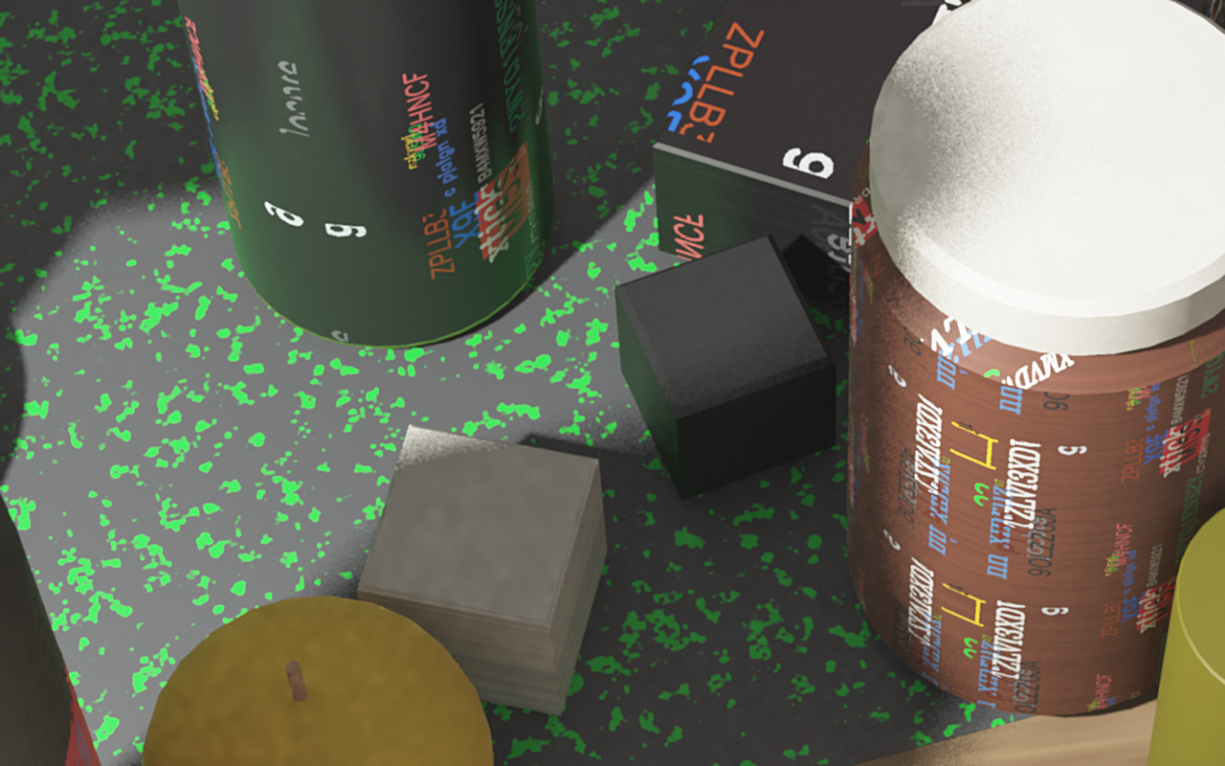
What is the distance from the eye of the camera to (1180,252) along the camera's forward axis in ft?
1.95

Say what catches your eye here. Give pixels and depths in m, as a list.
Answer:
- block (493,559): 0.687 m

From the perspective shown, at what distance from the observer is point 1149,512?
641 mm

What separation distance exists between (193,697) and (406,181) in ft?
0.36

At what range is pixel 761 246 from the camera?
0.73 metres

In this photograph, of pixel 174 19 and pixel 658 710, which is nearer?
pixel 658 710

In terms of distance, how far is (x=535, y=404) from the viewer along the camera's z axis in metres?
0.75

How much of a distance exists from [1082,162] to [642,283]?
0.14 m

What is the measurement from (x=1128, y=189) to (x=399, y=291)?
182 mm

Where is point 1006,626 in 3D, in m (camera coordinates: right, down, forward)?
(0.070, 0.043, 0.672)

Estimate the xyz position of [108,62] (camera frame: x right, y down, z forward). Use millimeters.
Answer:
(-107, -68, 798)

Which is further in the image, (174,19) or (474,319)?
(174,19)

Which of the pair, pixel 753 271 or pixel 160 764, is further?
pixel 753 271

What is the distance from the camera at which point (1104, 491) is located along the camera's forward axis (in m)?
0.63

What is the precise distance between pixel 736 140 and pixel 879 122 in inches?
4.87

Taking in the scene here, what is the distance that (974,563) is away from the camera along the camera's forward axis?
65.8 centimetres

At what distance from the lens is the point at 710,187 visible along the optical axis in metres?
0.74

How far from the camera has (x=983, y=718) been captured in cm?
70.5
